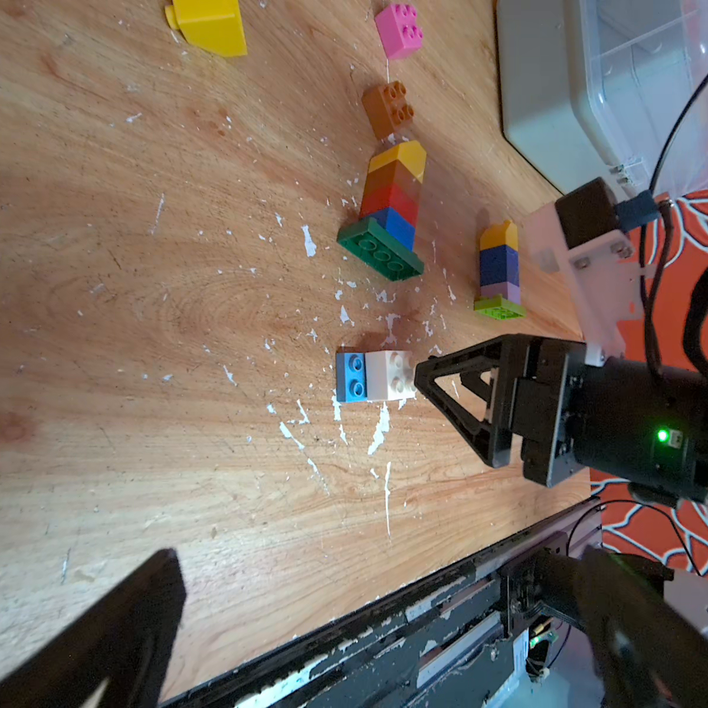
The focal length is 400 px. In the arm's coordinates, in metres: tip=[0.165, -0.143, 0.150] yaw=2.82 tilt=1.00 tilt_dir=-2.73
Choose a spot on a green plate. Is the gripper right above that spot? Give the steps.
Green plate: at (380, 251)
Where the gripper would land: (155, 486)
Offset right in the picture ≈ 0.134 m
Offset up in the picture ≈ 0.136 m
Picture right, in the arm's axes = (cos(yaw), sin(yaw)) = (cos(2.82), sin(2.82)) = (-0.949, 0.316)
Picture up, in the arm's axes = (-sin(yaw), cos(yaw)) = (-0.316, -0.949)
Move = offset right · picture right + offset up · picture up = 0.134 · (-0.949, 0.316) + 0.136 · (-0.316, -0.949) = (-0.170, -0.087) m
New position = tip + move = (0.165, -0.143) + (-0.170, -0.087) = (-0.005, -0.230) m
Distance to move = √((-0.170)² + (-0.087)²) = 0.191 m
Lined up (within 0.02 m)? 0.191 ≥ 0.02, so no
